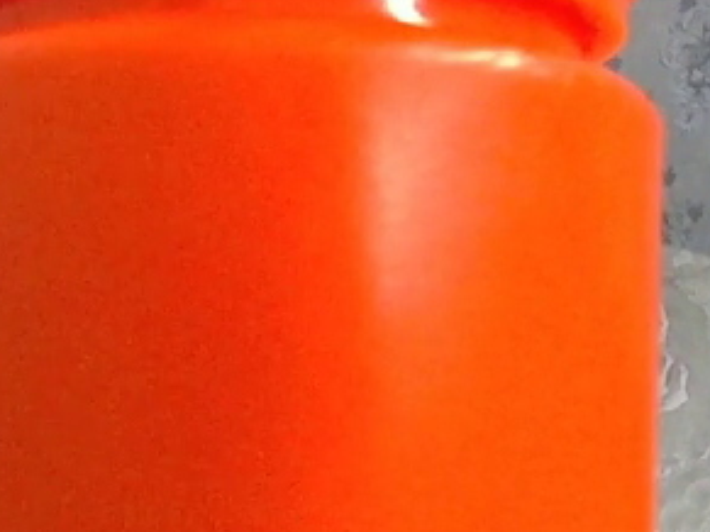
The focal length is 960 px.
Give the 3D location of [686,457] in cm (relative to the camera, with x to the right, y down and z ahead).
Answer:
(14.6, 8.6, 44.7)

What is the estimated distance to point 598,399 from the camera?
0.055m

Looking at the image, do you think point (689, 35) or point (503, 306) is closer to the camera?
point (503, 306)

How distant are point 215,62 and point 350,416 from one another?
0.018m

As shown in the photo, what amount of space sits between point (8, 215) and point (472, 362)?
0.080ft

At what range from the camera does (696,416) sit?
1.560ft

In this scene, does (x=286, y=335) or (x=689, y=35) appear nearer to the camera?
(x=286, y=335)

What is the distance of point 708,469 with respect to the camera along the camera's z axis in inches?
17.43

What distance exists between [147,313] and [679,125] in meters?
0.650

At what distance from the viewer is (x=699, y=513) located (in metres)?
0.416

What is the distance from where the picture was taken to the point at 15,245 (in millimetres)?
46

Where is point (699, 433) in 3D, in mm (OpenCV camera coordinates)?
(157, 78, 464)

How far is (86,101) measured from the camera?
0.149ft

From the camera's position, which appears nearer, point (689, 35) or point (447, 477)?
point (447, 477)

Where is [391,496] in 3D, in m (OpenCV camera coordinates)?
(0.002, 0.011, 0.047)

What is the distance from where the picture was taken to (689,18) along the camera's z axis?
0.620 m

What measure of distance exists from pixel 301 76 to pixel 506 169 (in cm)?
1.2

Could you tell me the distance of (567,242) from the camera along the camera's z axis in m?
0.053

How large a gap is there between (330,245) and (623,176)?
19 mm

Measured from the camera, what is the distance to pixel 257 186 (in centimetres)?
4.5
